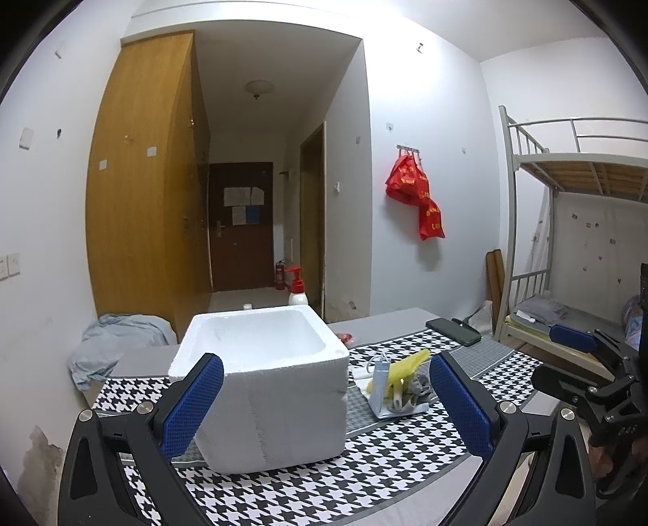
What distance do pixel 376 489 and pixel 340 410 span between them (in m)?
0.116

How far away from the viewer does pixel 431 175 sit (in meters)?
1.629

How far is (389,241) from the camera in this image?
1.606 m

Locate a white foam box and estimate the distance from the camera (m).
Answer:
(263, 384), 0.213 m

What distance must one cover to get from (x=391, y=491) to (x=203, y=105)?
10.874 feet

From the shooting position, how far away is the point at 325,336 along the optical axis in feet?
0.917

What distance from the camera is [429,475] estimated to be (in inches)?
8.67

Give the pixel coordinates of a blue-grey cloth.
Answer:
[109,348]

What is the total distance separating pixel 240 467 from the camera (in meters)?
0.229

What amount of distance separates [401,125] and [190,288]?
2.127 metres

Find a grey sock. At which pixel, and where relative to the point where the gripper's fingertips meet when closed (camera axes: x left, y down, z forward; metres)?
(417, 387), offset (-0.137, 0.122, 0.201)

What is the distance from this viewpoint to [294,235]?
3.327 meters

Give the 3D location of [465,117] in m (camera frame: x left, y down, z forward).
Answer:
(-1.294, -1.522, 1.658)

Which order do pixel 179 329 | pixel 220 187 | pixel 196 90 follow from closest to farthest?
1. pixel 179 329
2. pixel 196 90
3. pixel 220 187

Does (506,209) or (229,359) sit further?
(506,209)

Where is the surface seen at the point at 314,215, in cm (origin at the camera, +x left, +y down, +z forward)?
(13.0, -79.5, 290.2)

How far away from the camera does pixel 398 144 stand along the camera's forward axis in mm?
1481

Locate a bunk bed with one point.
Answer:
[551, 232]

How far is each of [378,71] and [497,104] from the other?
1.545m

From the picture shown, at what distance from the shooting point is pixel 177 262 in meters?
1.520
